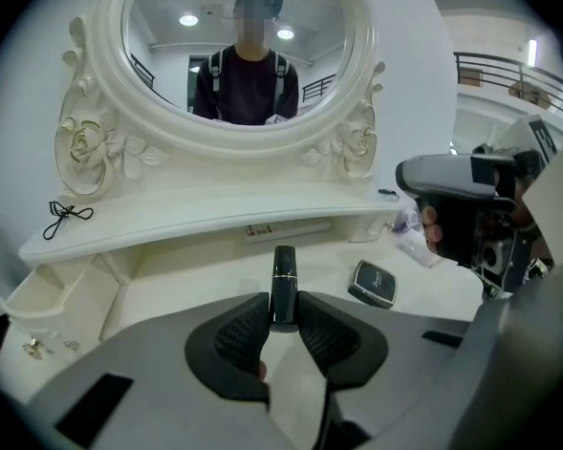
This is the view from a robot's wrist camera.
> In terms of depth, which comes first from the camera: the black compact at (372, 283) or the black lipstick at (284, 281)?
the black lipstick
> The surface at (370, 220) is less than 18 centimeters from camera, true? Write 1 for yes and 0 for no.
0
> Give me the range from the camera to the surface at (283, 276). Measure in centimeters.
11.2 centimeters
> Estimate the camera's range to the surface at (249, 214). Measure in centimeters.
15.7 centimeters
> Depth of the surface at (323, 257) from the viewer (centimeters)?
24.2 centimeters
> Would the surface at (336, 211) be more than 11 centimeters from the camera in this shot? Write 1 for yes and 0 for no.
1
